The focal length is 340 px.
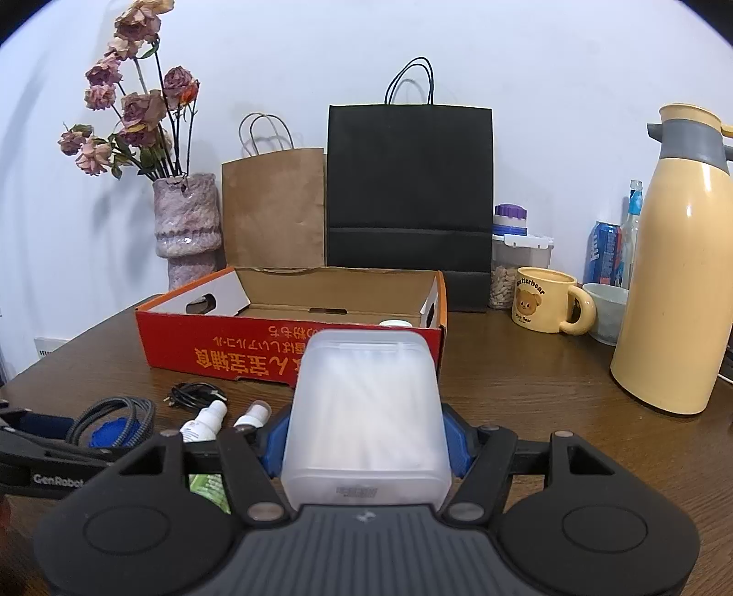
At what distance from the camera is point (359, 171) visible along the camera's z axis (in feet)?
1.542

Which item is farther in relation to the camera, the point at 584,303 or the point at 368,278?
the point at 368,278

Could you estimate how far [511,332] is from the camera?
443 millimetres

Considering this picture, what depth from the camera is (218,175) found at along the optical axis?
0.587m

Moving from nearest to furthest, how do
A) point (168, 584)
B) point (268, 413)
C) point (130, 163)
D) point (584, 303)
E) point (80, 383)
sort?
point (168, 584) → point (268, 413) → point (80, 383) → point (584, 303) → point (130, 163)

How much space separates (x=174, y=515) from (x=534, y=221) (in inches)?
26.63

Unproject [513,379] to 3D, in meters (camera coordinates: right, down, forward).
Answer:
(0.149, 0.050, 0.324)

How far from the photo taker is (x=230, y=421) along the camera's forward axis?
0.260 meters

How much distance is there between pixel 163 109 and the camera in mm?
389

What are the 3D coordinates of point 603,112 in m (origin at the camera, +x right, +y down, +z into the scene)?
(0.481, -0.447, 0.458)

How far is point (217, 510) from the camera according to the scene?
53mm

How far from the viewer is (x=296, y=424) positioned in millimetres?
107

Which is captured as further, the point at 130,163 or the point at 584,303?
the point at 130,163

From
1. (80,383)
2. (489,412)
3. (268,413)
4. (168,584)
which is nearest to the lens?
(168,584)

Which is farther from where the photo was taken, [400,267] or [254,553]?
[400,267]

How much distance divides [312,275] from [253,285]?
103 mm

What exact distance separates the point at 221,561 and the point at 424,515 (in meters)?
0.036

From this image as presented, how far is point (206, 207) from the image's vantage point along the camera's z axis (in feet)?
1.747

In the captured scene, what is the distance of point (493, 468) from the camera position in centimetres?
7.2

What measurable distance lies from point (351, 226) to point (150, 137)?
37.5 cm

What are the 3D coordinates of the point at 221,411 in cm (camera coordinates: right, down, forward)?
(-11.4, 6.2, 24.2)

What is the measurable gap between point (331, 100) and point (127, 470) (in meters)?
0.648

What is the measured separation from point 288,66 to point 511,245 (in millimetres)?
529
